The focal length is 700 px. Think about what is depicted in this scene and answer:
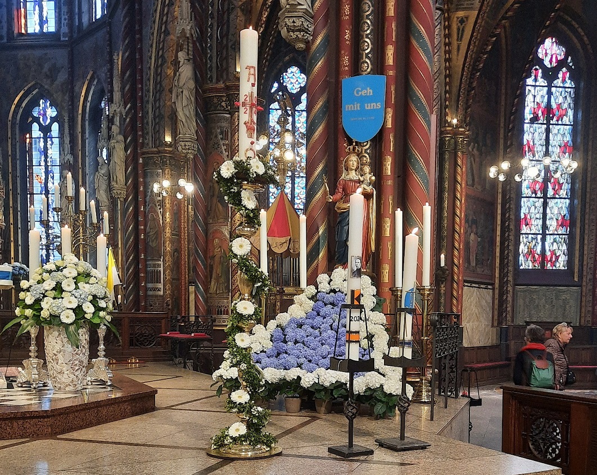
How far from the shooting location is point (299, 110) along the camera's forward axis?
68.8 feet

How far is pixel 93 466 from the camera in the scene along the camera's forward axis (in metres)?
3.76

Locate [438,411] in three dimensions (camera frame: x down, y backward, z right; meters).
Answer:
(1.48, -5.90, 1.18)

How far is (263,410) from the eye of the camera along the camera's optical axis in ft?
12.7

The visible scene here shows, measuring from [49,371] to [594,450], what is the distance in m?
4.38

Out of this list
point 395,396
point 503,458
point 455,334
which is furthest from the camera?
point 455,334

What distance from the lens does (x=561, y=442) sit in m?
5.83

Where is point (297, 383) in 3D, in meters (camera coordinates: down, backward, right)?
(1.14, -5.45, -0.01)

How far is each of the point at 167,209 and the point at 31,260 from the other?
11.3m

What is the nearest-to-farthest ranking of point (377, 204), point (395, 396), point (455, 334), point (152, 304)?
point (395, 396)
point (455, 334)
point (377, 204)
point (152, 304)

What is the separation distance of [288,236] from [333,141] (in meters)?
5.06

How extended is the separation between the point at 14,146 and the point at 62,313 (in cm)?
2244

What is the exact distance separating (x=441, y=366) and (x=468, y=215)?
11255mm

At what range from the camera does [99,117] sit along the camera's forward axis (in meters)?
24.2

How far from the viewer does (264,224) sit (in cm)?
506

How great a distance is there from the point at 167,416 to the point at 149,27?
13692 millimetres

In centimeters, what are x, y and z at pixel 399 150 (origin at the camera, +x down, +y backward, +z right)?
(-99, -791, 115)

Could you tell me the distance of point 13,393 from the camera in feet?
17.8

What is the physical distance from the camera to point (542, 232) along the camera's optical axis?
18.4 meters

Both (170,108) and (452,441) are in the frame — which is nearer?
(452,441)

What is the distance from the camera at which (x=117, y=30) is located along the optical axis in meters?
21.6

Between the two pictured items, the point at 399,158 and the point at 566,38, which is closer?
the point at 399,158
